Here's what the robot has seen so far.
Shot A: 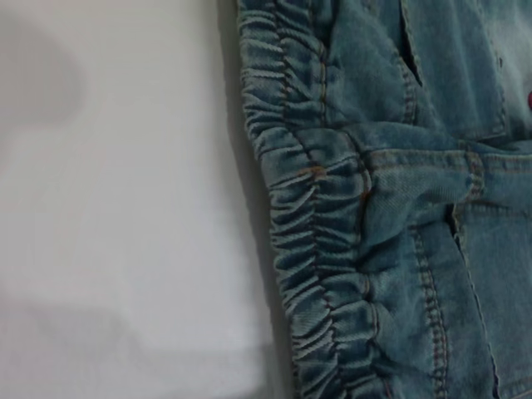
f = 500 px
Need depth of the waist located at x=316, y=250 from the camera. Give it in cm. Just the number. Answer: 21.3
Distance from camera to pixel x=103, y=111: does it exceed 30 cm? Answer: No
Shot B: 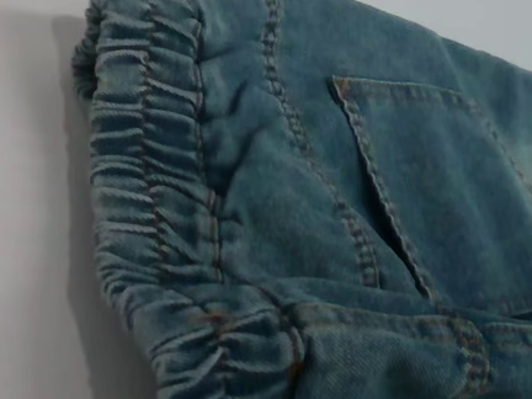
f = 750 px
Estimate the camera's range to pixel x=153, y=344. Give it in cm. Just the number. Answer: 20.3
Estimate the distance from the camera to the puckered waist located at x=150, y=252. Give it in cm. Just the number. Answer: 22.2
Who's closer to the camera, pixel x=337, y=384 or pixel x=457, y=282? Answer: pixel x=337, y=384
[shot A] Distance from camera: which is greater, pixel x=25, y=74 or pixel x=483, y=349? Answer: pixel x=483, y=349
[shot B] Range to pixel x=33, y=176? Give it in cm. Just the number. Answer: 23.1
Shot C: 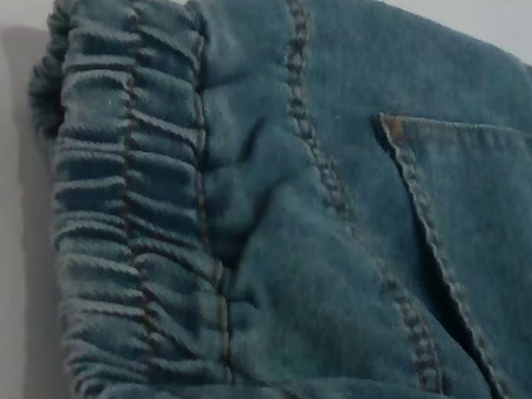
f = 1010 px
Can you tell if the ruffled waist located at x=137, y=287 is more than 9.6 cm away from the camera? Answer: Yes
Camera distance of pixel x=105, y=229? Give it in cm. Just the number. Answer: 23.0
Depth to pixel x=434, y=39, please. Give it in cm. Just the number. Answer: 37.8
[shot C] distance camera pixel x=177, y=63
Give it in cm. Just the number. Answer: 27.4
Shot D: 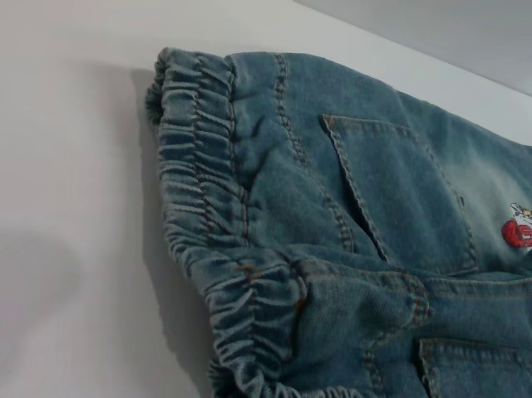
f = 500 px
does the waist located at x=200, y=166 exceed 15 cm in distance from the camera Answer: Yes
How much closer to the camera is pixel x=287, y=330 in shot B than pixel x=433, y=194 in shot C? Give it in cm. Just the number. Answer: 10.8
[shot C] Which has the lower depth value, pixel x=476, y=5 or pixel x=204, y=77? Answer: pixel x=204, y=77
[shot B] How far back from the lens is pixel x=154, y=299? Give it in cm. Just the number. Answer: 21.0
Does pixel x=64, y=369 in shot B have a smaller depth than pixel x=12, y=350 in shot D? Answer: No
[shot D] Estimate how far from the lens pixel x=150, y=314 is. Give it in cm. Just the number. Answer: 20.7
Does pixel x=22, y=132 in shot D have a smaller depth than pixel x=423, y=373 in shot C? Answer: Yes
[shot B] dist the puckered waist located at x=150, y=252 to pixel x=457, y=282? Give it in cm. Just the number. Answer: 14.8
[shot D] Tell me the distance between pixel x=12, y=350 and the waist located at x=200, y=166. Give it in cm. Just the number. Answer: 10.5
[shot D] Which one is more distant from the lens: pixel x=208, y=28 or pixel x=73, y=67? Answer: pixel x=208, y=28
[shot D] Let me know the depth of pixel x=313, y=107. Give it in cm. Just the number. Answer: 32.7
